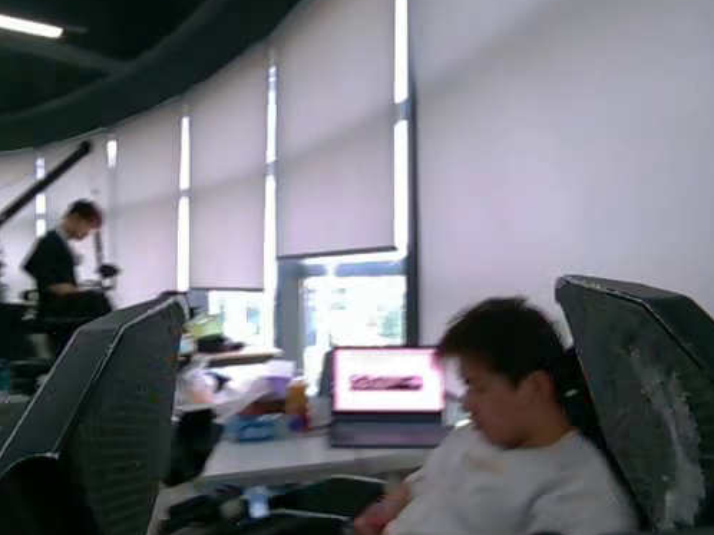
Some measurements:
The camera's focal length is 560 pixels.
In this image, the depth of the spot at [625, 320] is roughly eight centimetres.
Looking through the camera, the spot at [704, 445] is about seven centimetres away.
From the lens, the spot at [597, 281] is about ten centimetres away.
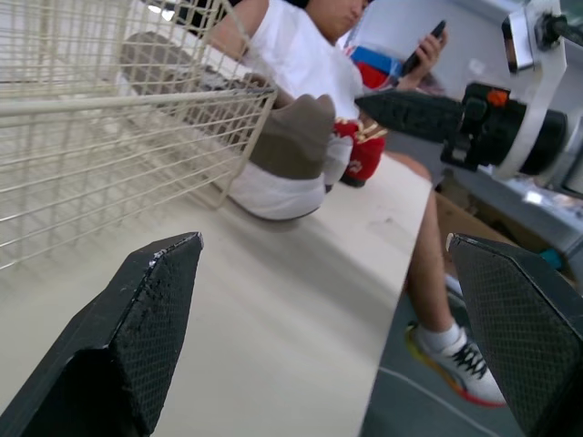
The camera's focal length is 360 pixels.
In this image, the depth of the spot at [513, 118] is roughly twenty-six centimetres.
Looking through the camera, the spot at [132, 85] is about thirty-two centimetres away.
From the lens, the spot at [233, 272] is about twenty-seven centimetres away.
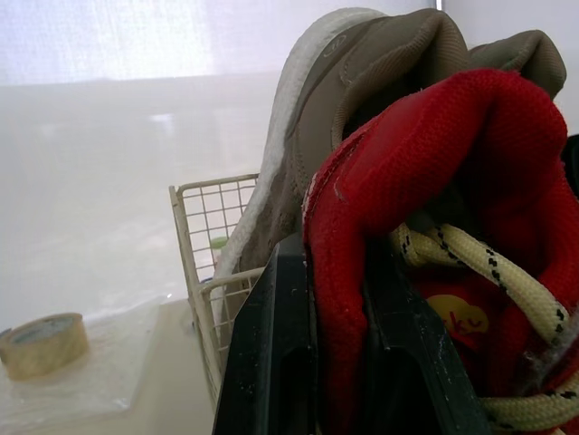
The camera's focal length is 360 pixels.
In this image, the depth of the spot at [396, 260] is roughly seven centimetres.
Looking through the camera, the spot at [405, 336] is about six centimetres away.
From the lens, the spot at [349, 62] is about thirteen centimetres away.
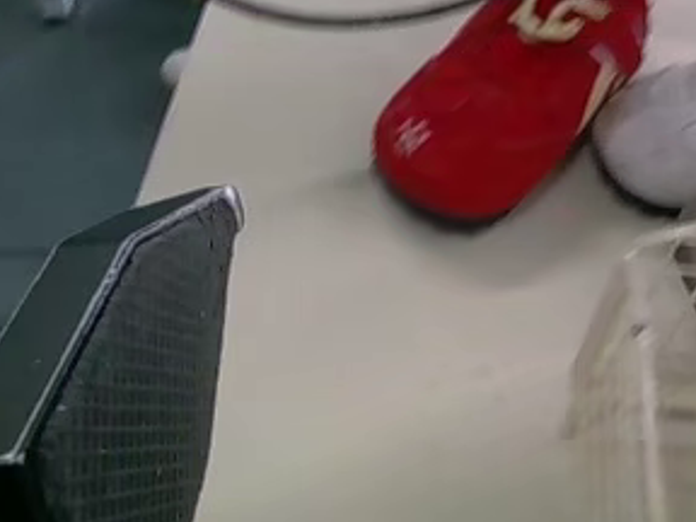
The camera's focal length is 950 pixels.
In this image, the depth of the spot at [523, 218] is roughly forty centimetres.
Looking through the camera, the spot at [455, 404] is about thirty-five centimetres away.
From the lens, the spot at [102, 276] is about eight centimetres away.
